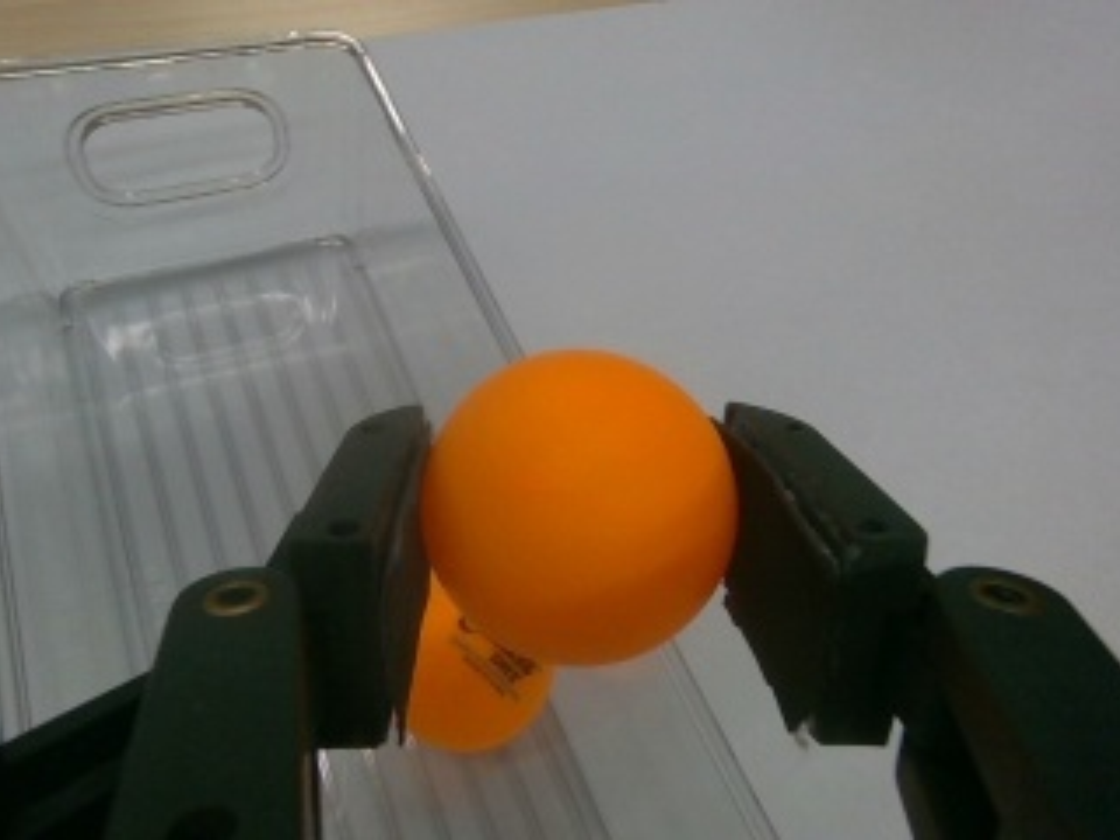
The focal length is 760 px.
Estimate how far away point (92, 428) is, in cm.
20.9
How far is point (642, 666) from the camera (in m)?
0.200
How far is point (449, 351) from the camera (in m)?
0.242
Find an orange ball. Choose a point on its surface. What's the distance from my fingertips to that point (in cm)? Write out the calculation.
Where the fingertips would meet: at (565, 471), depth ≈ 11.4 cm
Orange ball: at (579, 488), depth ≈ 7.4 cm
Ahead = object depth - fingertip depth = 7.4 - 11.4 = -4.0 cm
Right of the fingertips ≈ -0.2 cm
Down from the fingertips ≈ -0.1 cm
Distance = sqrt(ahead^2 + right^2 + down^2) = sqrt((-4.0)^2 + (-0.2)^2 + (-0.1)^2) = 4.0 cm
